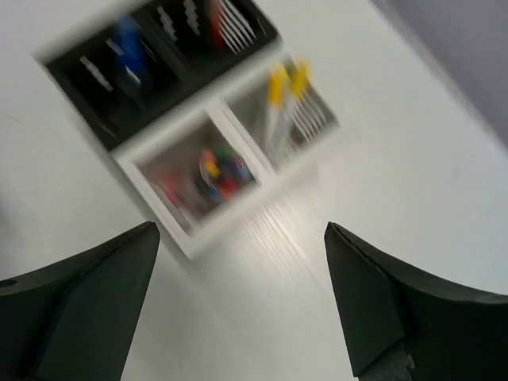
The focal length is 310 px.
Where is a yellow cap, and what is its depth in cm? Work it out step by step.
Location: (300, 73)
Edges: (298, 99), (301, 61)
Size in pixels = √((301 - 298)² + (99 - 61)²) = 38 px
True size ≈ 3.3 cm
Distance from the camera = focal length · true size / size in pixels = 310 · 3.3 / 38 = 26.9 cm
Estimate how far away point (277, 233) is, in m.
0.386
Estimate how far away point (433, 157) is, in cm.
41.9
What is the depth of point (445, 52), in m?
0.445
